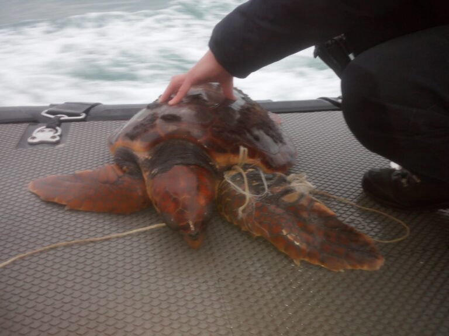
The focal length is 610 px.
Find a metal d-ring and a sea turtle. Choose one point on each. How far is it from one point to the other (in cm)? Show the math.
Metal d-ring: pixel (64, 116), depth ~ 130.2 cm
Sea turtle: pixel (213, 174), depth ~ 99.2 cm
Gap in the image plane ~ 34.5 cm
Depth gap = 130.2 - 99.2 = 31.0 cm
Total distance = sqrt(gap in the image plane**2 + depth gap**2) = sqrt(34.5**2 + 31.0**2) = 46.4 cm
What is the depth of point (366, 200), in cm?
101.8
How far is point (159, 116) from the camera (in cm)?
105.2
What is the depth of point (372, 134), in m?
0.91
